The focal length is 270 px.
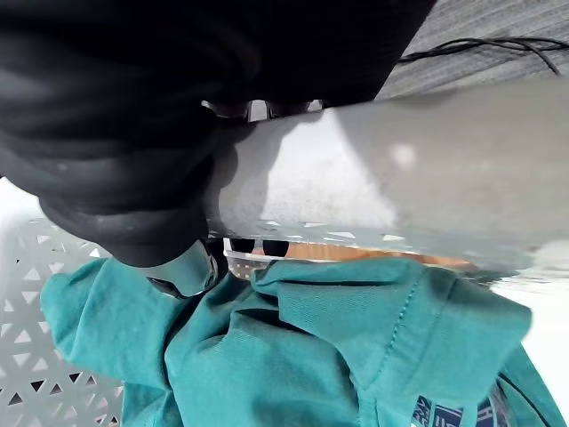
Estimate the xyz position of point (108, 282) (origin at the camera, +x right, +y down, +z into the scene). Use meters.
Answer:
(-0.079, 0.028, 0.130)

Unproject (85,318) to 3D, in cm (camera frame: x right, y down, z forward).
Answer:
(-8.7, 4.4, 12.5)

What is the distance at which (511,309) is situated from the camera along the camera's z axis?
0.285 ft

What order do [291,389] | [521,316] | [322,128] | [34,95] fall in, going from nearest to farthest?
[34,95] < [322,128] < [521,316] < [291,389]

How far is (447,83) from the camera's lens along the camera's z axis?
1.917 ft

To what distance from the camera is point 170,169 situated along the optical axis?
1.95 inches

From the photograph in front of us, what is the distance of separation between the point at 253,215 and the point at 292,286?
1.94 inches

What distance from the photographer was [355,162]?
5.7 centimetres

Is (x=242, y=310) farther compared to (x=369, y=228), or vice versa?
(x=242, y=310)

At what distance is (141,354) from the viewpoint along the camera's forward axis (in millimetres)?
130

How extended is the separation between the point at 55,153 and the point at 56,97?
0.01m

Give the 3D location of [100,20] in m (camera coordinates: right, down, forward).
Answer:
(-0.017, -0.020, 0.027)

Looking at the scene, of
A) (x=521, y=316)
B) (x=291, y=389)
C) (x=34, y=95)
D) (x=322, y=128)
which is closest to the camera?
(x=34, y=95)

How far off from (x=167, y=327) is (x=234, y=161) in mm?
100

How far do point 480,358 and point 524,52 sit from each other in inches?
27.84

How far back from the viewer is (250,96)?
61mm

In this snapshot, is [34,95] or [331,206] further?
[331,206]

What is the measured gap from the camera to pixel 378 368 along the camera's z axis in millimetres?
94

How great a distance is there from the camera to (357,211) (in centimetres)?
6.1

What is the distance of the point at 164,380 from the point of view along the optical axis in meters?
0.13

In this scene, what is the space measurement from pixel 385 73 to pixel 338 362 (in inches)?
3.87

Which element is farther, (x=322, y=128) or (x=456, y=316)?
(x=456, y=316)

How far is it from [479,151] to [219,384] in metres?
0.12
